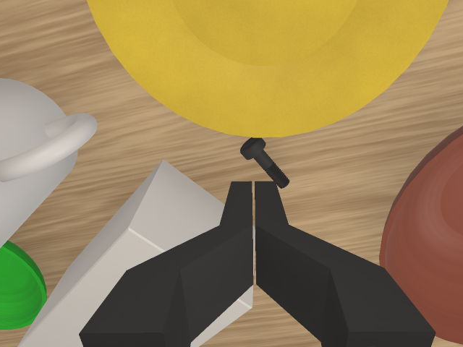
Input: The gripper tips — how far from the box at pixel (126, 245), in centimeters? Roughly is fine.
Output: 9 centimeters.
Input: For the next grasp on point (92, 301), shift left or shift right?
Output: Left.
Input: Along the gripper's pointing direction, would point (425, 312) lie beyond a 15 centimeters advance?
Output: No.
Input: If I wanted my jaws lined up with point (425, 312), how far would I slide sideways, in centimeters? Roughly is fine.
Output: 11 centimeters to the right.
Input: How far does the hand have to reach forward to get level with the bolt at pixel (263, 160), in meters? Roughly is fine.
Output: 0.10 meters.
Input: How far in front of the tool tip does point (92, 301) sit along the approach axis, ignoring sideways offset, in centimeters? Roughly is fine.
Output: 4 centimeters.
